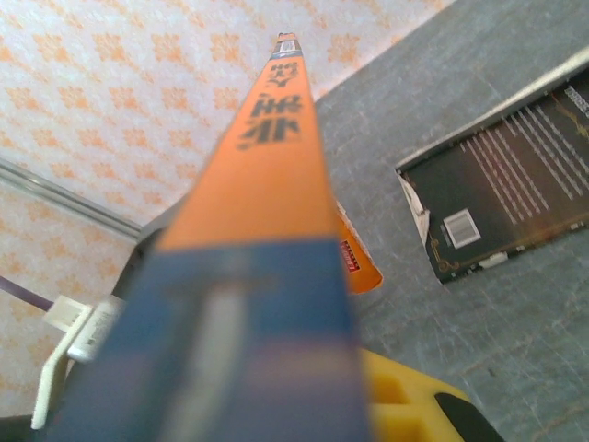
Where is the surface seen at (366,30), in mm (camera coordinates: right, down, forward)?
(105, -286, 546)

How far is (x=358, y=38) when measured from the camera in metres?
0.56

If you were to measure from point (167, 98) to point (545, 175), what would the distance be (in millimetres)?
597

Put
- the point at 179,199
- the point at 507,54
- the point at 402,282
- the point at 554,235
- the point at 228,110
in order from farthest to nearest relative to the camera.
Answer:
the point at 179,199 → the point at 228,110 → the point at 507,54 → the point at 402,282 → the point at 554,235

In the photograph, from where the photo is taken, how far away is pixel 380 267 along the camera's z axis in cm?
37.3

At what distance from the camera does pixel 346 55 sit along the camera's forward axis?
0.58 m

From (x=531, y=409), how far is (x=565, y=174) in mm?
176

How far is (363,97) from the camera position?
1.758 feet

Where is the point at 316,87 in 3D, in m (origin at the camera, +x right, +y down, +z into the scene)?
(0.031, -0.225, 0.621)

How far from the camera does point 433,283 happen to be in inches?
12.87

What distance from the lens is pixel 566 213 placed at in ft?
0.89

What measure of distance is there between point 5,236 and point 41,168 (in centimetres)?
16.4

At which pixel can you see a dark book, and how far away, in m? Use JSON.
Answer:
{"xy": [502, 180], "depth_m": 0.312}

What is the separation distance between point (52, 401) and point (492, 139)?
388mm

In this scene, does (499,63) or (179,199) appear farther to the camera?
(179,199)

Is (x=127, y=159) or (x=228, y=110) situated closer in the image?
(x=228, y=110)

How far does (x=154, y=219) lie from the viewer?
90.7 centimetres

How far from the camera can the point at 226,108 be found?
2.177 feet
